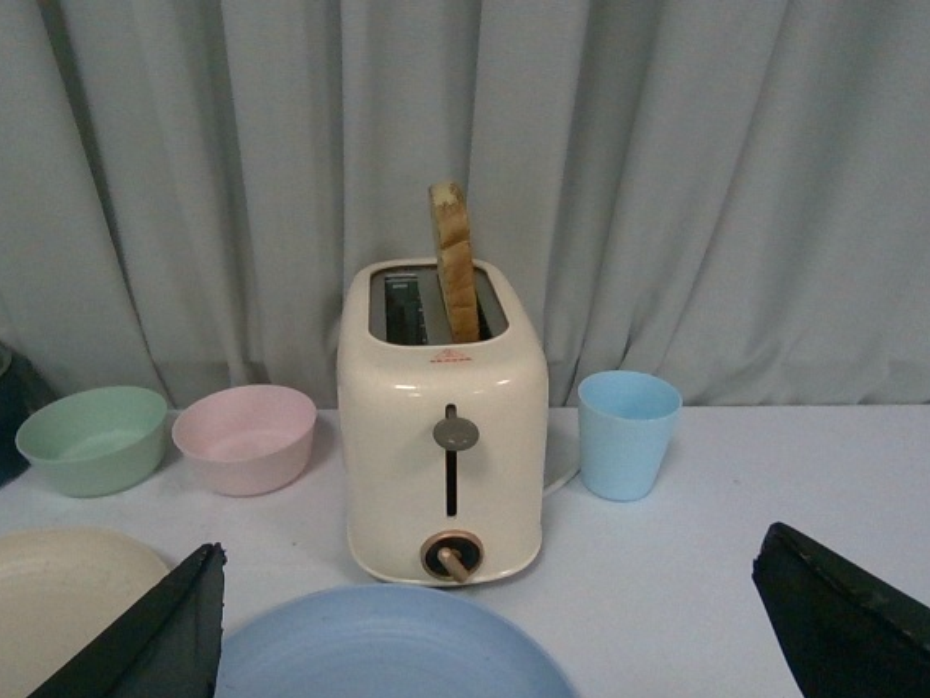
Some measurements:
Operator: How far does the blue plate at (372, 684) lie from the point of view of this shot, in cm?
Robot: I'd estimate 36.9 cm.
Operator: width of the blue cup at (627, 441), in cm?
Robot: It's about 6.5 cm across.
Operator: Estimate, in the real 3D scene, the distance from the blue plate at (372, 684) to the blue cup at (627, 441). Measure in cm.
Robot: Close to 25.0 cm.
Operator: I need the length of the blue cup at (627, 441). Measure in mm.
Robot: I'd say 102 mm.
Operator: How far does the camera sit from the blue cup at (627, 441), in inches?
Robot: Estimated at 18.9 in.
